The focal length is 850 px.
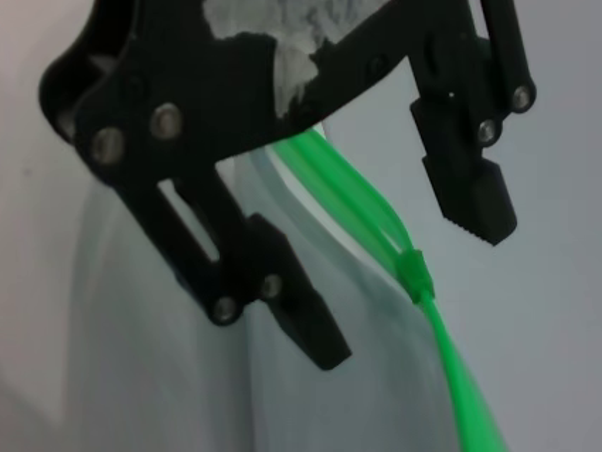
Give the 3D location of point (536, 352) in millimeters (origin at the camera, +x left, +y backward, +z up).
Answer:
(-117, -432, -63)

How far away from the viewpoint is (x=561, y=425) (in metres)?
0.419

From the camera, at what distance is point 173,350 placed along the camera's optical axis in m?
0.344

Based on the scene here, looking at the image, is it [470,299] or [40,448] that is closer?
[40,448]

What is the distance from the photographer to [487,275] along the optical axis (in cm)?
45.3

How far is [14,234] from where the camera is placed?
0.307m

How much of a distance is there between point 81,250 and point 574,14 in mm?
279

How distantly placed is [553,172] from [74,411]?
0.869 ft

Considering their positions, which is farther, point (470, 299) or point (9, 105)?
point (470, 299)

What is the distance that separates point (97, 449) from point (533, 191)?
256mm

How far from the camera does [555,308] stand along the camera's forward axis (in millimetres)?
429

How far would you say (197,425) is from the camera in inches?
13.42

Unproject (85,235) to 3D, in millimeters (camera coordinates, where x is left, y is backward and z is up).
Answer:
(83, -330, -4)

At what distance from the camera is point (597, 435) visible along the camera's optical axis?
409 mm

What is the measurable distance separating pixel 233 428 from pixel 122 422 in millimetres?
55

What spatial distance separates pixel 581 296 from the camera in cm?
42.2
